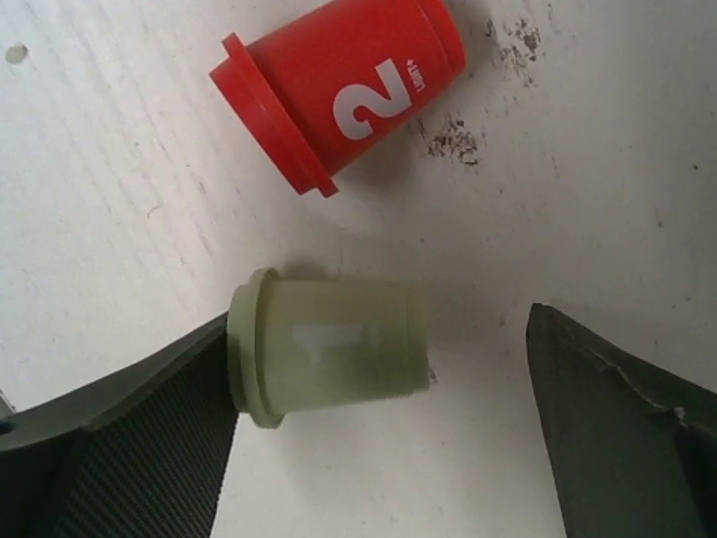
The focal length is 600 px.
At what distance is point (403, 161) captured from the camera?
14.1 cm

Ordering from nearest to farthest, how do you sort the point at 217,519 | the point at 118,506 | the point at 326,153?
the point at 118,506
the point at 326,153
the point at 217,519

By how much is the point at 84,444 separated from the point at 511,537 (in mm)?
158

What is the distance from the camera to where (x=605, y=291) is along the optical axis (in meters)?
0.155

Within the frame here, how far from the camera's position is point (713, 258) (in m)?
0.150

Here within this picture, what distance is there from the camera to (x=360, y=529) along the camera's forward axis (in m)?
0.191

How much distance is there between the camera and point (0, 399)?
0.171 m

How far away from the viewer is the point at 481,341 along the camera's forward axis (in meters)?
0.161

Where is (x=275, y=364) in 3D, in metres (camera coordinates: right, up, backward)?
(-0.017, -0.020, -0.128)

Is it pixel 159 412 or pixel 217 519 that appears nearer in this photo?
pixel 159 412

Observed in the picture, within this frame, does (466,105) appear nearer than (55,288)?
Yes

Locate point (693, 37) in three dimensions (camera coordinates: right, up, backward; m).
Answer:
(0.075, 0.052, -0.128)

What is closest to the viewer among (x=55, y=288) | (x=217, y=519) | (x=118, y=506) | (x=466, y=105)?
(x=118, y=506)

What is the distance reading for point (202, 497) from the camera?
0.387ft

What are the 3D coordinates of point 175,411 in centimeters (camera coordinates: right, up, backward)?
(-3.1, -2.4, -10.4)

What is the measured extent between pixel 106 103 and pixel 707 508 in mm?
136

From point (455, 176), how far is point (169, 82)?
0.069 metres

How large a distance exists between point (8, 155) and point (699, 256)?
0.173 meters

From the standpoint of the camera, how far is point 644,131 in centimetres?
13.7

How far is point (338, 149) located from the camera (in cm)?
11.2

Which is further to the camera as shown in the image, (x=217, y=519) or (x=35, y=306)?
(x=217, y=519)

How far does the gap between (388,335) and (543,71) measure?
2.72 inches

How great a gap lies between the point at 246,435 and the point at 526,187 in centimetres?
10.6
